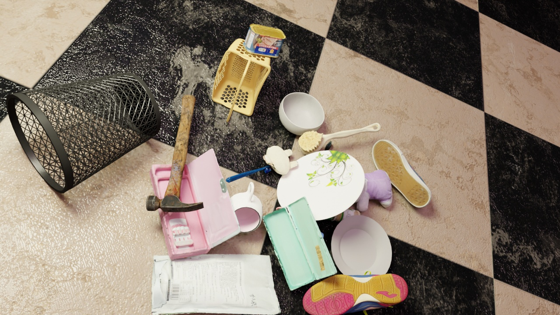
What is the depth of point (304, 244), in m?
0.907
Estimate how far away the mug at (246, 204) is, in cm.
94.7
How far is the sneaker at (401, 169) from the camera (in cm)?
119.5
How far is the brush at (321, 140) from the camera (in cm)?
116.0
